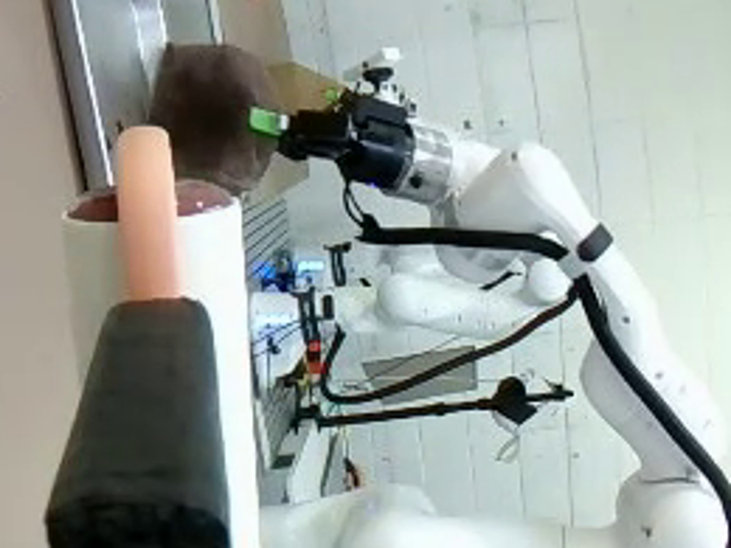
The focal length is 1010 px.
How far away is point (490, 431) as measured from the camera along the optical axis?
13.638ft

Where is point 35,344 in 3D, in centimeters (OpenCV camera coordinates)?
(-23.5, 4.7, 69.7)

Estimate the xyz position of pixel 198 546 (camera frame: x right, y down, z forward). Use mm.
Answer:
(-15, 26, 92)

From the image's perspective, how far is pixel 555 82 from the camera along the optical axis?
12.899 ft

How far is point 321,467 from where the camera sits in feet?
9.017

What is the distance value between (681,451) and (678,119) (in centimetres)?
314.6

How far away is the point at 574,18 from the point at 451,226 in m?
3.035

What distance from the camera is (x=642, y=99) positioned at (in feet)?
12.813

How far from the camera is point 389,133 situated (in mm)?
1078

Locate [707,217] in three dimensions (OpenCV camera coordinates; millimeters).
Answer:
(1371, -256, 3948)

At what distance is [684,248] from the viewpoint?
13.056ft

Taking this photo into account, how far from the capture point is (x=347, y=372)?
2.786 metres

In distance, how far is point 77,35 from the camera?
2.718 feet

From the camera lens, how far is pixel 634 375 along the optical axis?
1002mm
